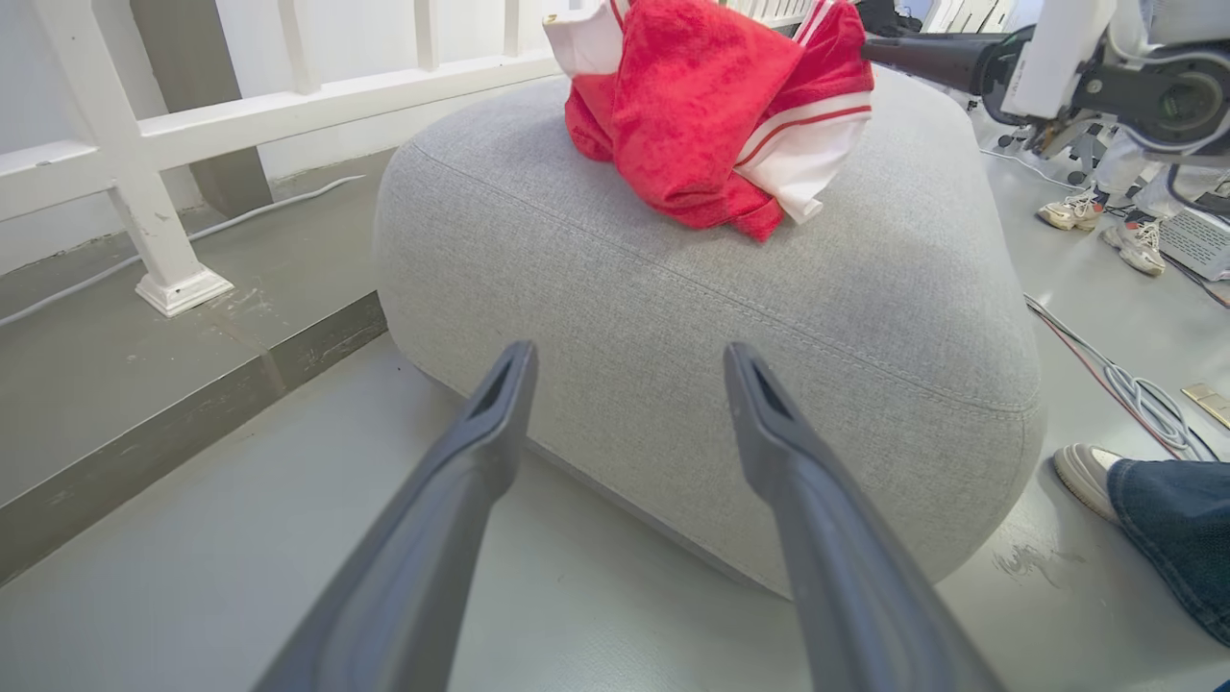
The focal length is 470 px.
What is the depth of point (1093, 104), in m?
0.194
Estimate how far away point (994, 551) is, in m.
0.560
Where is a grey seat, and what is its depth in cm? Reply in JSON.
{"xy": [730, 318], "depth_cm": 29.8}
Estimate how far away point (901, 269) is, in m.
0.314
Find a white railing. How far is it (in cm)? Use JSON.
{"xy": [144, 145], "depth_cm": 42.8}
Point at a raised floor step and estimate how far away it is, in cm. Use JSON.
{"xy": [192, 405], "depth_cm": 44.3}
